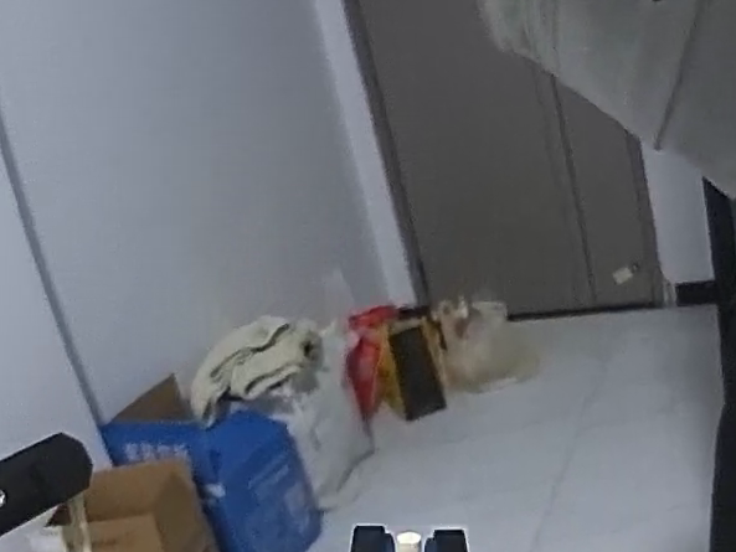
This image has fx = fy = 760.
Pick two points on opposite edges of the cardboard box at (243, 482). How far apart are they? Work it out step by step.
Real size ≈ 46.1 cm
Edge pixels: (142, 396), (312, 541)
Size in pixels = √((312 − 142)² + (541 − 396)²) = 223 px
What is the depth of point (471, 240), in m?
2.524
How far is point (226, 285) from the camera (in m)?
1.799
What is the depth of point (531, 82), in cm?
222.6
